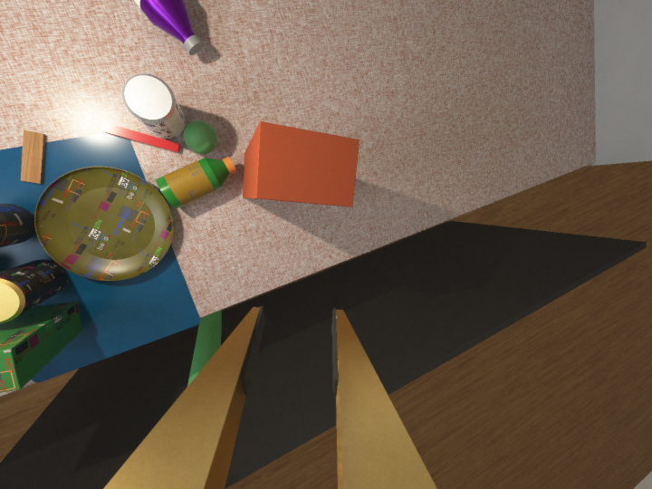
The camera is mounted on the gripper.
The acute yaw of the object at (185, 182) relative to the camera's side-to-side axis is 26 degrees.
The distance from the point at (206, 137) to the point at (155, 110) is 4 inches.
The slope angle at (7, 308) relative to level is 0 degrees.
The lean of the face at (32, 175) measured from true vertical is 90 degrees.
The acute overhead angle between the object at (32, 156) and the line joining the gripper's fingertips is 81 degrees.
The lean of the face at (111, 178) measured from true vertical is 67 degrees.
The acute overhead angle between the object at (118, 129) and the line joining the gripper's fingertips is 12 degrees.
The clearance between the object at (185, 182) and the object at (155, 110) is 2 inches.
